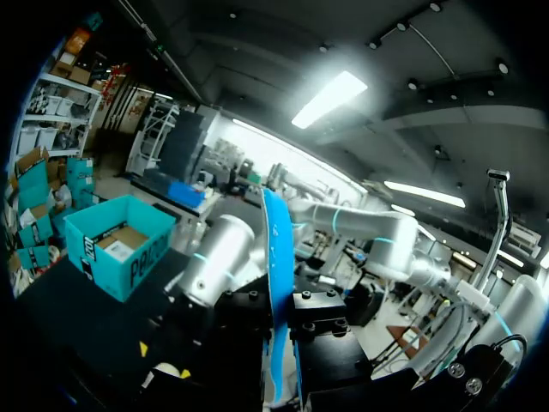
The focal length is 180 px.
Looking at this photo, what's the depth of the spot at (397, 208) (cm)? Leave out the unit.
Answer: 527
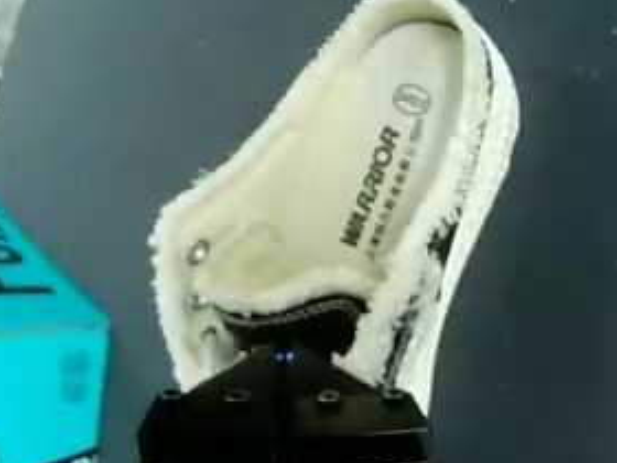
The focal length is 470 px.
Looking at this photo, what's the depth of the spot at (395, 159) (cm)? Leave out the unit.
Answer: 16
